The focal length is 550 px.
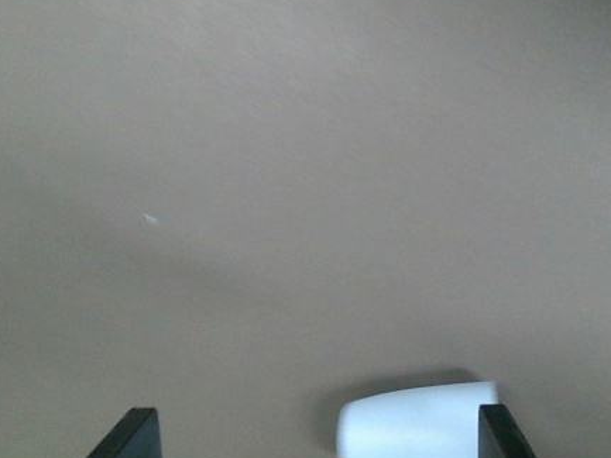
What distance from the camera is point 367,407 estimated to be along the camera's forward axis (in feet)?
1.33

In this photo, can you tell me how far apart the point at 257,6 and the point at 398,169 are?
15.7 centimetres

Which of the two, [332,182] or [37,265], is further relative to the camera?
[37,265]

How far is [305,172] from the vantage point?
1.348 ft

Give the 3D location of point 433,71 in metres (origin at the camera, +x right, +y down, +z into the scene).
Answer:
(0.092, -0.113, 0.383)

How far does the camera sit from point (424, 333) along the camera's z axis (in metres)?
0.41

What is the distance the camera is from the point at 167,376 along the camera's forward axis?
0.46m

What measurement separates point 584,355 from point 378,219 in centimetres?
18.3

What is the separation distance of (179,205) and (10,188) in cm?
14.3

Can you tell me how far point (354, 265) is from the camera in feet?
1.35

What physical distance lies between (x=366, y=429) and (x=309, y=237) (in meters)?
0.15

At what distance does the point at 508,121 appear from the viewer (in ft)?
1.24

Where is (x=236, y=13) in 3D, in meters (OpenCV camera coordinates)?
(-0.050, -0.158, 0.407)

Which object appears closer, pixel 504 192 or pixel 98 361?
pixel 504 192

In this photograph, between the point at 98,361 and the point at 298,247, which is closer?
the point at 298,247

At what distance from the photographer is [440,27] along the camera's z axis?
1.242 feet

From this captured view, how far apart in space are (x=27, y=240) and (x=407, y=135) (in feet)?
1.04

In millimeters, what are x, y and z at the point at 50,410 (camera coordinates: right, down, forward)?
(-215, 154, 480)

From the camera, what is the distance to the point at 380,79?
0.39m

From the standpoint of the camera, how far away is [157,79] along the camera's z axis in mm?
425

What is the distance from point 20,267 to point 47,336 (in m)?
0.06
